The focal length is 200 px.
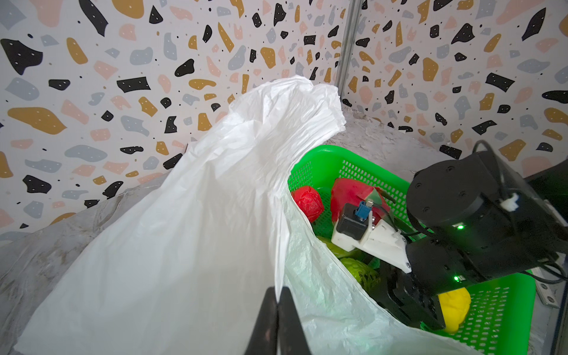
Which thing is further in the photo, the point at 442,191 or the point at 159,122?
the point at 159,122

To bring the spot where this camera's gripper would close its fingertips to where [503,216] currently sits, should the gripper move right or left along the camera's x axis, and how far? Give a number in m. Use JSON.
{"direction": "right", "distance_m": 0.170}

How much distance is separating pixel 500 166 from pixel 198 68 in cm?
53.5

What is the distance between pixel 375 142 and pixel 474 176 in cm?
49.1

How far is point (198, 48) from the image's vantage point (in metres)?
0.440

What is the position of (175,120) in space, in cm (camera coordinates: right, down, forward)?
(-26.1, -15.7, 49.0)

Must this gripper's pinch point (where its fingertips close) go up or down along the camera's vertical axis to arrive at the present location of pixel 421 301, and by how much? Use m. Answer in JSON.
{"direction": "down", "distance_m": 0.065}

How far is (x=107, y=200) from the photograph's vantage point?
1.523ft

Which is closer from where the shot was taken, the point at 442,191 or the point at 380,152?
the point at 442,191

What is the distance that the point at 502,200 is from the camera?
0.141 metres

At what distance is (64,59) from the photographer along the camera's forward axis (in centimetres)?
32.7

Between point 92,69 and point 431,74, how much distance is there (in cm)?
82.3

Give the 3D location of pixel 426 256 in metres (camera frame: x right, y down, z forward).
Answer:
(0.159, 0.070, 0.216)

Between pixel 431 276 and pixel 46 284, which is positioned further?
pixel 46 284

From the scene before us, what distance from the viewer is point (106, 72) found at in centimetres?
36.7

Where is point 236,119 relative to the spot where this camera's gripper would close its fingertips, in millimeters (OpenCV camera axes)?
(-46, -119, 117)

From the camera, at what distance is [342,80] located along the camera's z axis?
2.592 ft

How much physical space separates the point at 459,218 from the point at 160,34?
536mm

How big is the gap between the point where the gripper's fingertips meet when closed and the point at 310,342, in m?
0.107

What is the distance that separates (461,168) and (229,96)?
0.531 metres

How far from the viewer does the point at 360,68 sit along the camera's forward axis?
28.69 inches

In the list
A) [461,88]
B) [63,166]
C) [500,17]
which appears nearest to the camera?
[63,166]

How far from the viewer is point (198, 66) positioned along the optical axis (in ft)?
1.509

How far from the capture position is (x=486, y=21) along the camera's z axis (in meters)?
0.469

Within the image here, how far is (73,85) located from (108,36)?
0.330 ft

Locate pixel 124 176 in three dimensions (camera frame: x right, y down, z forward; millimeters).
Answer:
(-383, -26, 484)

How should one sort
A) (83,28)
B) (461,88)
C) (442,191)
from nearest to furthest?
(442,191)
(83,28)
(461,88)
